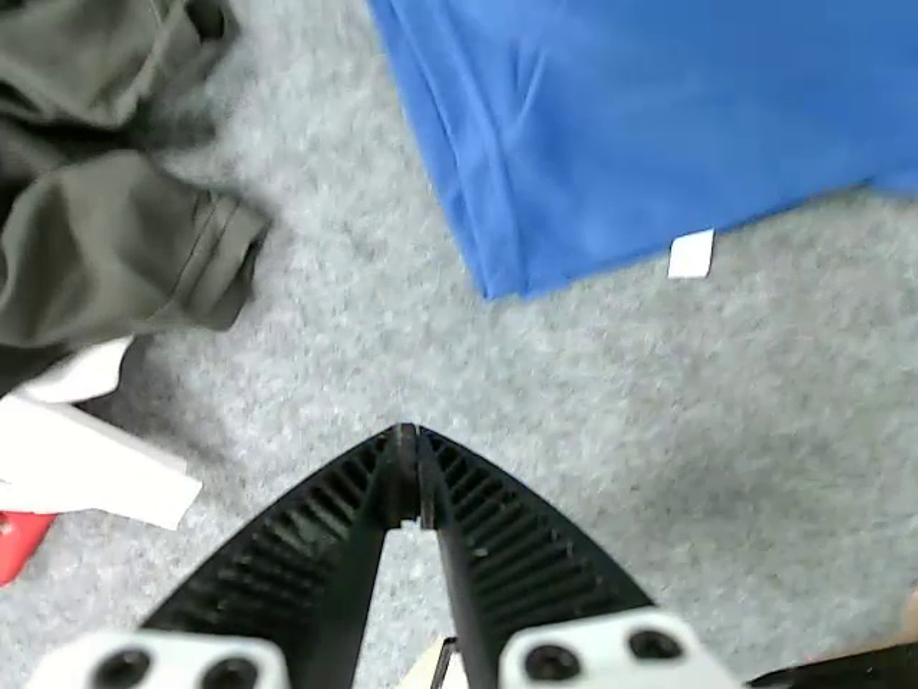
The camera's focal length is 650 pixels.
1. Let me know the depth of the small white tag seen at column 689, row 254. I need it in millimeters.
Roughly 237 millimeters from the viewpoint.
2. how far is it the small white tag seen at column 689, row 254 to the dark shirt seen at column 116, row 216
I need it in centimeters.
I'd say 19.6 centimeters.
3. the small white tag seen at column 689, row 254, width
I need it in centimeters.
1.5 centimeters or so.
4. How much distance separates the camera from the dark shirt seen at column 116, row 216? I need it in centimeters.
20.9 centimeters.
